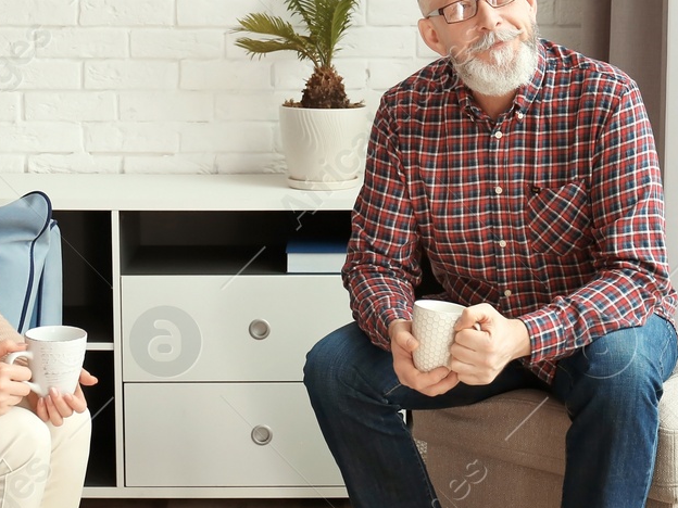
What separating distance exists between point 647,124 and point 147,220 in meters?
1.50

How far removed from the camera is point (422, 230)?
2318mm

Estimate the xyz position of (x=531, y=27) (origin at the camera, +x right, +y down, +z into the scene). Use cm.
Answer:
(33, -39, 218)

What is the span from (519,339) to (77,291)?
1.52 meters

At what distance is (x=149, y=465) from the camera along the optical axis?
9.48 feet

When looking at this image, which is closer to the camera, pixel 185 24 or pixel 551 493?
pixel 551 493

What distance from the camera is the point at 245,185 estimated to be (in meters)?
3.02

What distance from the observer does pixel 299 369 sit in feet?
9.29

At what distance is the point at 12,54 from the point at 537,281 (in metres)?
1.61

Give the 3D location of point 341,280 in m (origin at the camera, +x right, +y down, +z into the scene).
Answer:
(0.01, 0.05, 2.70)

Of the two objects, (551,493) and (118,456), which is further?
(118,456)

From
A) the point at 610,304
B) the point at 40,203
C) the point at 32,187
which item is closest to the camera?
the point at 610,304

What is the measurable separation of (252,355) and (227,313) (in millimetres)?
108

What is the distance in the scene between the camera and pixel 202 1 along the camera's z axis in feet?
10.4

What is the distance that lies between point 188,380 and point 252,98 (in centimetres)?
76

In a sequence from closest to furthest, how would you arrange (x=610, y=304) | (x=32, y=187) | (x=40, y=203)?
1. (x=610, y=304)
2. (x=40, y=203)
3. (x=32, y=187)

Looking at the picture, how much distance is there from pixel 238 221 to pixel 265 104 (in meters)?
0.30

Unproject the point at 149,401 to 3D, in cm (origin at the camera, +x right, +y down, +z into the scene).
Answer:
(-41, 32, 285)

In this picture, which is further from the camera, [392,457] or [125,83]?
[125,83]

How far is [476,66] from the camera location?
2154mm

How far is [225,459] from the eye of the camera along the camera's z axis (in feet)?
9.45

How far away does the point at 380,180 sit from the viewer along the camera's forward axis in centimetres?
233

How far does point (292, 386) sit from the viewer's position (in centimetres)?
285
